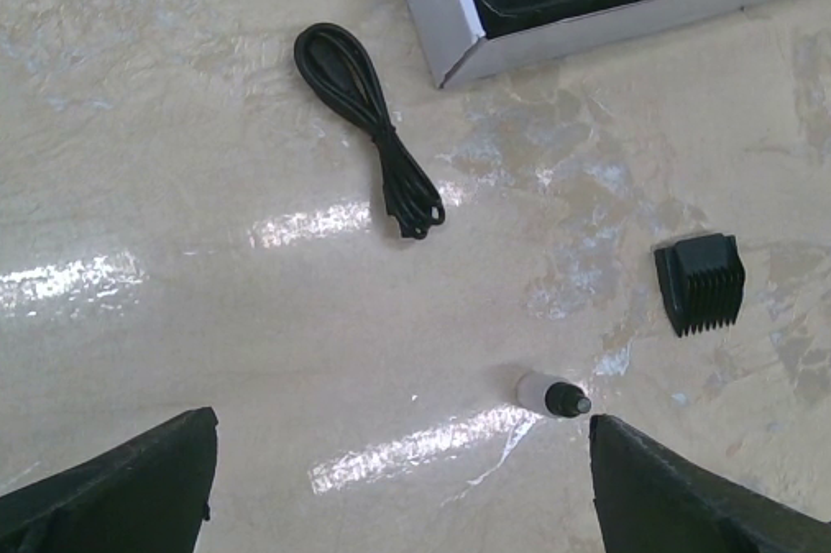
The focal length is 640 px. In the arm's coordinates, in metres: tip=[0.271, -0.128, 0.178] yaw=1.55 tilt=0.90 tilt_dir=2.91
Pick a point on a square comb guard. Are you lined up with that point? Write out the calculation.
Square comb guard: pixel (700, 284)
Spot straight below the gripper: (327, 376)
Offset right in the image ≈ 0.202 m
Offset up in the image ≈ 0.049 m
Image right, in the arm's axes = (cos(yaw), sin(yaw)) = (cos(1.55), sin(1.55)) = (0.021, 1.000)
Image up, in the arm's axes = (-sin(yaw), cos(yaw)) = (-1.000, 0.021)
Move = offset right * image right + offset up * image up = 0.202 * (0.021, 1.000) + 0.049 * (-1.000, 0.021) = (-0.045, 0.203) m
Goal = tip + move = (0.271, -0.128) + (-0.045, 0.203) = (0.226, 0.075) m
Distance to move = sqrt((-0.045)^2 + 0.203^2) = 0.208 m
Lined up (within 0.02 m)? 0.208 >= 0.02, so no
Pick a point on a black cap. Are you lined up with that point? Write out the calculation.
Black cap: pixel (550, 396)
Spot straight below the gripper: (327, 376)
Offset right in the image ≈ 0.102 m
Offset up in the image ≈ -0.008 m
Image right, in the arm's axes = (cos(yaw), sin(yaw)) = (cos(1.55), sin(1.55)) = (0.021, 1.000)
Image up, in the arm's axes = (-sin(yaw), cos(yaw)) = (-1.000, 0.021)
Move = offset right * image right + offset up * image up = 0.102 * (0.021, 1.000) + (-0.008) * (-1.000, 0.021) = (0.010, 0.102) m
Goal = tip + move = (0.271, -0.128) + (0.010, 0.102) = (0.281, -0.026) m
Distance to move = sqrt(0.010^2 + 0.102^2) = 0.102 m
Lined up (within 0.02 m)? 0.102 >= 0.02, so no
